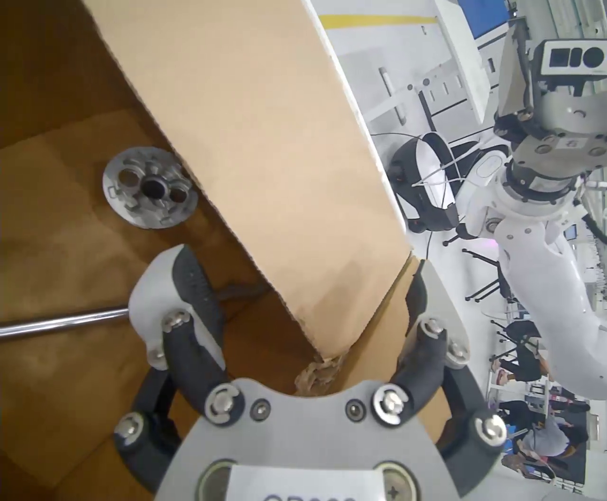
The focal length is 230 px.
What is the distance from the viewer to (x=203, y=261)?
22.5cm

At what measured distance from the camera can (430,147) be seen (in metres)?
1.48

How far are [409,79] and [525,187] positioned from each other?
261.1cm

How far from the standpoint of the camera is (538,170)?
0.19 metres

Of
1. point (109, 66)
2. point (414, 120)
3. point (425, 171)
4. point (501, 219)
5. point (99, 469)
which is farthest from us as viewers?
point (414, 120)

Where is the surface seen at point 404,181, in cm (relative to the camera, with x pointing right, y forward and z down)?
(67.1, 159.3, -49.0)

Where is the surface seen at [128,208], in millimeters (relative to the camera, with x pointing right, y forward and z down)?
(-119, 144, -28)

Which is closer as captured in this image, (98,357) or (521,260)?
(98,357)

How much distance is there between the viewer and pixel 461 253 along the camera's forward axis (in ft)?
8.52

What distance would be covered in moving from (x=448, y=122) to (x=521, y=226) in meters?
2.74

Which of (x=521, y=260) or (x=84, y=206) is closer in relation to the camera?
(x=84, y=206)

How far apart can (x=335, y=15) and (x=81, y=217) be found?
2181 millimetres

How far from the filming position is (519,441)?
2542 mm

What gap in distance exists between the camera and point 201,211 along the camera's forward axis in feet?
0.74

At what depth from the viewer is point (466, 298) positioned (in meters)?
2.61

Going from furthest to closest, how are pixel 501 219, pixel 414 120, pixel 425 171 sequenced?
pixel 414 120 > pixel 425 171 > pixel 501 219

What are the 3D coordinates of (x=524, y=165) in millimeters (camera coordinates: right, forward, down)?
(196, 193, -77)

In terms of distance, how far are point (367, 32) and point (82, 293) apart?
8.321ft

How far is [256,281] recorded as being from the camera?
0.26 metres

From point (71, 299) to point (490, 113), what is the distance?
304.0 centimetres

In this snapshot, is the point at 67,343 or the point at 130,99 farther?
the point at 130,99

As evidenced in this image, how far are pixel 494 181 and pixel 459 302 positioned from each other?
273.8 cm

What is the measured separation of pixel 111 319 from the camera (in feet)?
0.55
